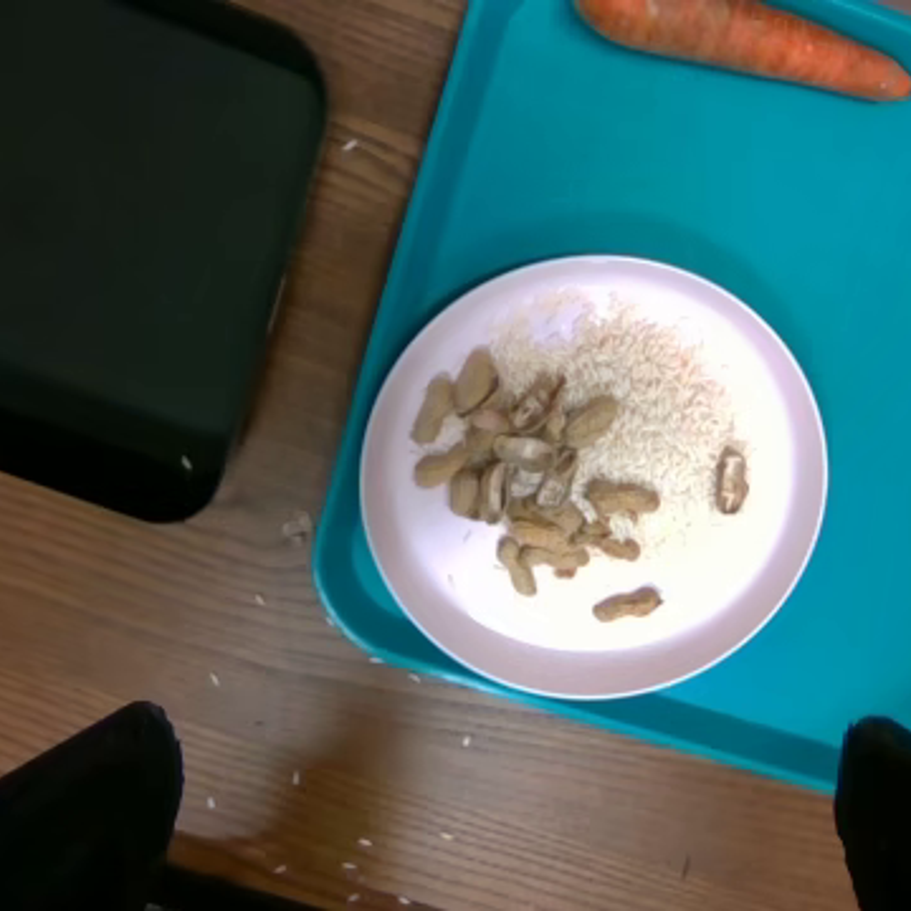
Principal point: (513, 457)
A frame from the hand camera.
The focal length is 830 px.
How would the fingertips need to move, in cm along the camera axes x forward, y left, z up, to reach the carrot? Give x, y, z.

(18.6, -8.0, 17.9)

